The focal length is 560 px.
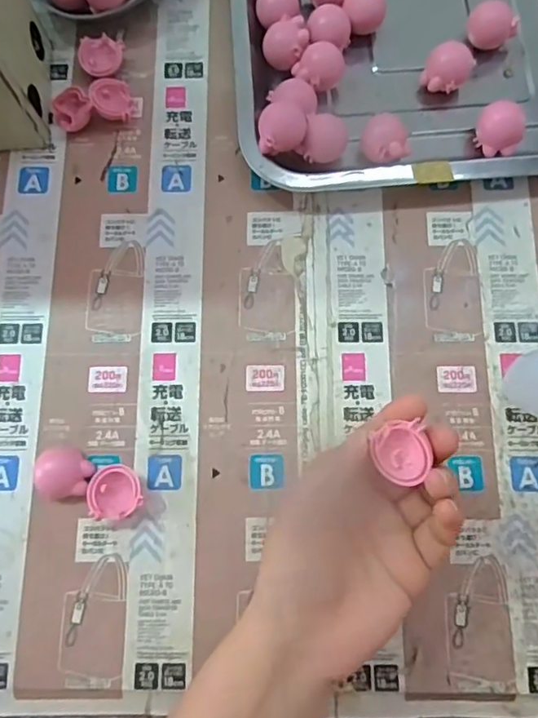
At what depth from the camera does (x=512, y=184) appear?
1.188 ft

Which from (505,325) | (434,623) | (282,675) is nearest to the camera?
(282,675)

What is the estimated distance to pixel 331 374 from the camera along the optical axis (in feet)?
1.113

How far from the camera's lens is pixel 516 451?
0.328m

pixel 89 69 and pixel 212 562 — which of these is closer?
pixel 212 562

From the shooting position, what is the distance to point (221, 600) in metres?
0.314

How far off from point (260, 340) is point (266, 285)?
0.120ft

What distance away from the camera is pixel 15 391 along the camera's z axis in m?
0.339

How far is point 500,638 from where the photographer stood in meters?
0.307

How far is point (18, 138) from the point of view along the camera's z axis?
0.359 meters

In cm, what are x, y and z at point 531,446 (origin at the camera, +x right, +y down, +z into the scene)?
(15.4, 5.1, 32.7)

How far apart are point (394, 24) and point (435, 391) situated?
259 mm

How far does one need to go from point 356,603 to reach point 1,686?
201mm

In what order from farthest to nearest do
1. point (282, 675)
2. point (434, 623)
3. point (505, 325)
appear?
1. point (505, 325)
2. point (434, 623)
3. point (282, 675)

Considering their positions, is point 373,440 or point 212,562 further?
point 212,562

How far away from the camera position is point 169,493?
32.6 centimetres

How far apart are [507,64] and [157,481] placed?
1.190ft

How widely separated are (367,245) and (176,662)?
0.268 metres

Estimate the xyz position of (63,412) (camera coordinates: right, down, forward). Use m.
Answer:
(-0.124, 0.032, 0.338)

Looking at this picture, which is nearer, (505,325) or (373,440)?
(373,440)

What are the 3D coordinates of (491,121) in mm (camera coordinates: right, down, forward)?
(141, -151, 349)

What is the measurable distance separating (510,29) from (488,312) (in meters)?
0.192

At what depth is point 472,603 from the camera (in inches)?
12.22
